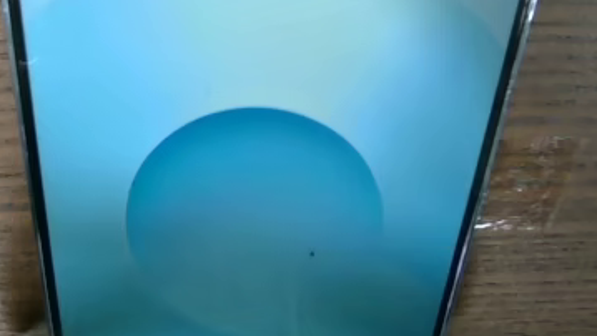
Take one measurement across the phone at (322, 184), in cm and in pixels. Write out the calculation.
Actual size ~ 7.4 cm
Edge pixels: (30, 184), (483, 184)
Size in the image = 483 - 30 = 453 px
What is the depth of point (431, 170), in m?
0.087
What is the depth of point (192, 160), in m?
0.085
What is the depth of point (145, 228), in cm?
8.9
